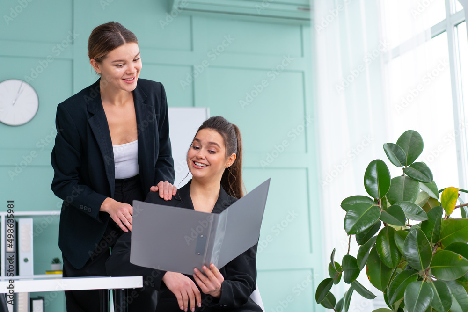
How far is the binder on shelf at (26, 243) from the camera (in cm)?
289.1
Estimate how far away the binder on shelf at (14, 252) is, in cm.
286.7
